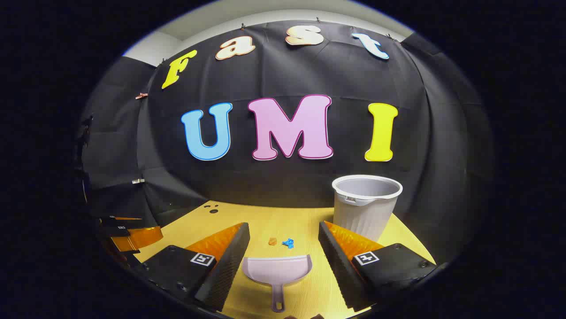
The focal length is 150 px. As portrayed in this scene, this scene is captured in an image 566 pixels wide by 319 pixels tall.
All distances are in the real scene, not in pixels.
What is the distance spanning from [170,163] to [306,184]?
83.3 cm

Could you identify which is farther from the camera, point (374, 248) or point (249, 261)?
point (249, 261)

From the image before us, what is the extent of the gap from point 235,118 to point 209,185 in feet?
1.546

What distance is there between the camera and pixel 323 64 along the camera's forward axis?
0.469 meters

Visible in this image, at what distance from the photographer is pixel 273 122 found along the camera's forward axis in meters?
0.586

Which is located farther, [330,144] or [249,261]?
[330,144]

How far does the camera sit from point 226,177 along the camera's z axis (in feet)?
2.367

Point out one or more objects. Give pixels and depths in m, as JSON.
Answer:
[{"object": "bare dustpan", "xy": [277, 268], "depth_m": 0.320}]

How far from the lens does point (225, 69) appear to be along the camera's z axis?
526mm

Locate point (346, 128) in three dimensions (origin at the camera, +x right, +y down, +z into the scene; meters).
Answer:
(0.269, -0.169, 0.551)

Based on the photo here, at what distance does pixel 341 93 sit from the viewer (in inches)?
19.85

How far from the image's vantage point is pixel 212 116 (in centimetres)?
60.4

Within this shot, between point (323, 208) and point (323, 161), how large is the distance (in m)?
0.295

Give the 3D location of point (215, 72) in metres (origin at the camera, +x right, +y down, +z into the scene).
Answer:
(-0.361, -0.537, 0.535)

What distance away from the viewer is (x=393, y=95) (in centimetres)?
44.6

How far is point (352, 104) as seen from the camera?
0.511 metres

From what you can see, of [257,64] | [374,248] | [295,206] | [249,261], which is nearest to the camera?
[374,248]

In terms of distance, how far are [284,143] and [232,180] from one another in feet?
1.187
